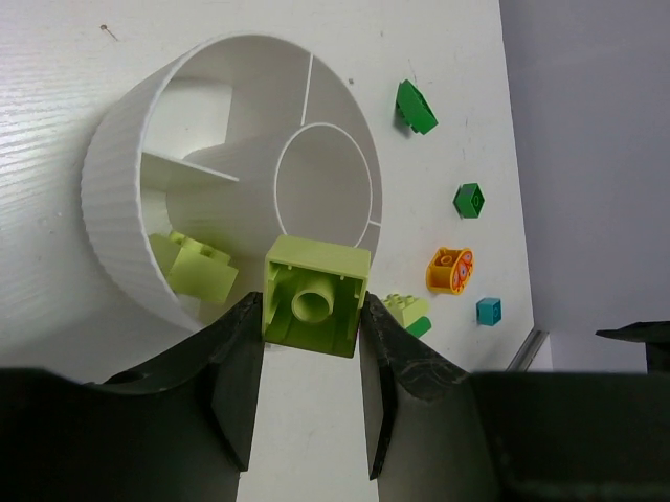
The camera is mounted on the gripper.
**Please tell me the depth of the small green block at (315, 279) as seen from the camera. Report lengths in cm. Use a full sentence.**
The range from the camera to the small green block at (315, 279) is 13.7 cm.

